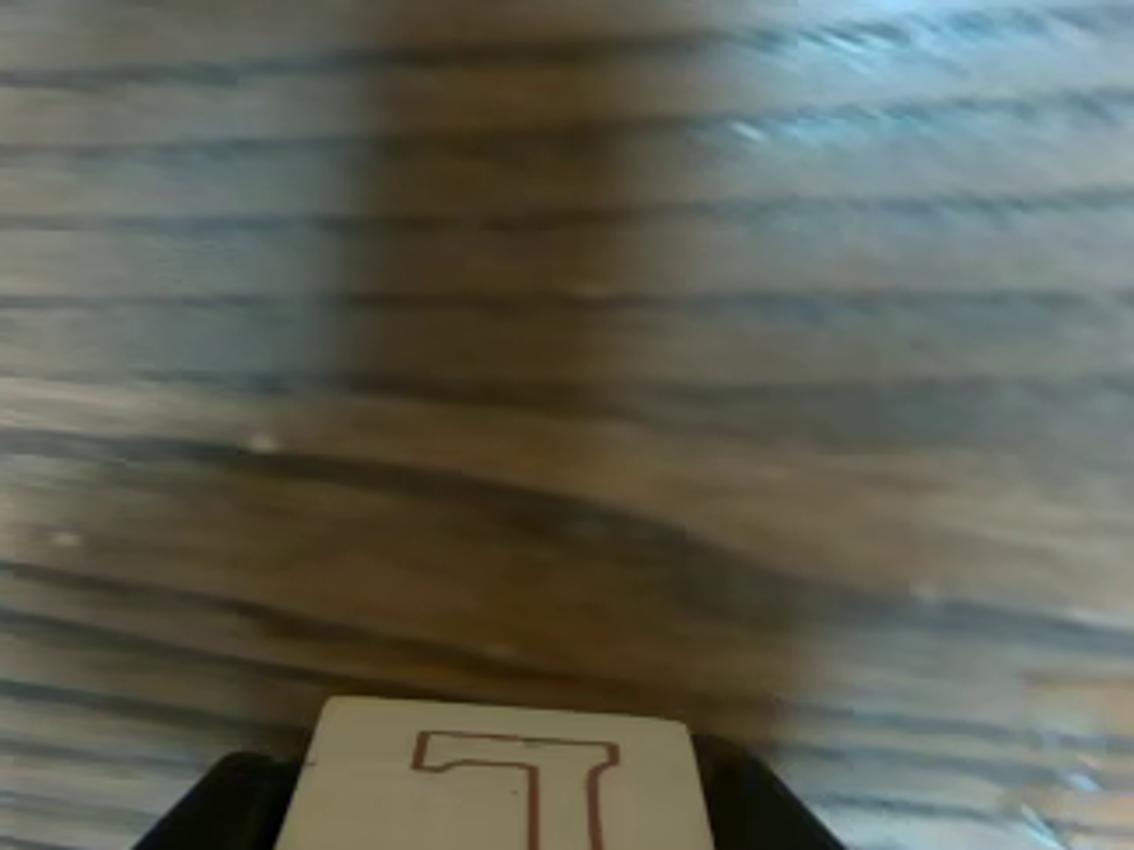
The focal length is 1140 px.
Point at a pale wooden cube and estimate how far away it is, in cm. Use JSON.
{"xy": [481, 813], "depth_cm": 8.4}
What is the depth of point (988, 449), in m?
0.088
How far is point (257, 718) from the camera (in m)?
0.099
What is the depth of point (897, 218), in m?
0.083
